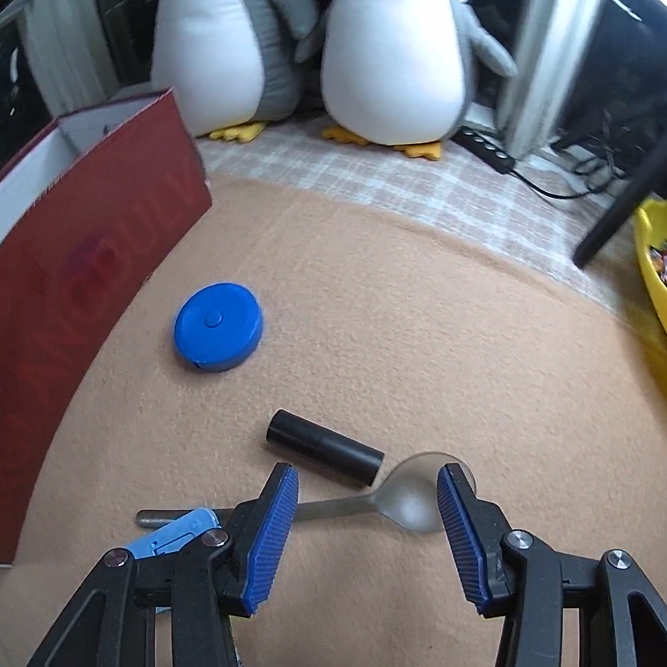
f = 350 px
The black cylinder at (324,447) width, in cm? 1.6 cm
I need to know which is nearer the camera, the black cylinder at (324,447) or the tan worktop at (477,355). the black cylinder
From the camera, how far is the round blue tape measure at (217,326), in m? 0.167 m
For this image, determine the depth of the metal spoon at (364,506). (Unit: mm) 147 mm
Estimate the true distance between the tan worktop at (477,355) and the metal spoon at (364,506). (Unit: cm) 9.8 cm
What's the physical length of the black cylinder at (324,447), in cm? 5.2 cm
